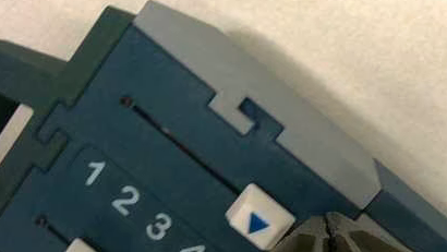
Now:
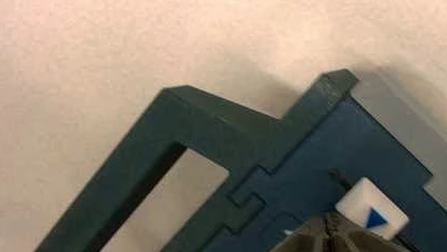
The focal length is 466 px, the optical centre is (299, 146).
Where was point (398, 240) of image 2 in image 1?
[193, 159]
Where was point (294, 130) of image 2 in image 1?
[88, 62]
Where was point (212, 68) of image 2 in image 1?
[67, 46]
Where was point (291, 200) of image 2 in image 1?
[92, 131]
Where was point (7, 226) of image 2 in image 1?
out of view
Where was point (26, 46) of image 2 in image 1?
out of view
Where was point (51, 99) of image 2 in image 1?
out of view
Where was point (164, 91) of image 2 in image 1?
out of view
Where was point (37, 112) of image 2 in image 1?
out of view
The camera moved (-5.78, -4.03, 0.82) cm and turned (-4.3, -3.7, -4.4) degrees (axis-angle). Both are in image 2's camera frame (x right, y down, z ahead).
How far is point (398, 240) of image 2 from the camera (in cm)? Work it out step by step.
In image 1: (193, 159)
Lens distortion: small
Corrected for the turn = (193, 159) rotated by (4.3, 3.7, 4.4) degrees = (225, 117)
Parallax in x = 225 − 398 = -173 px
Pixels from centre = 225 − 299 = -74 px
Depth = (focal length × move right − pixels from centre × move ahead) / parallax = (466 × (-5.78) − (-74) × 0.82) / (-173) = (-2693.48 − (-60.68)) / (-173) = -2632.8 / (-173) = 15.2 cm
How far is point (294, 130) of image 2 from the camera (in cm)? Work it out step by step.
In image 1: (88, 62)
Lens distortion: small
Corrected for the turn = (88, 62) rotated by (4.3, 3.7, 4.4) degrees = (128, 13)
Parallax in x = 128 − 294 = -166 px
Pixels from centre = 128 − 299 = -171 px
Depth = (focal length × move right − pixels from centre × move ahead) / parallax = (466 × (-5.78) − (-171) × 0.82) / (-166) = (-2693.48 − (-140.22)) / (-166) = -2553.26 / (-166) = 15.4 cm
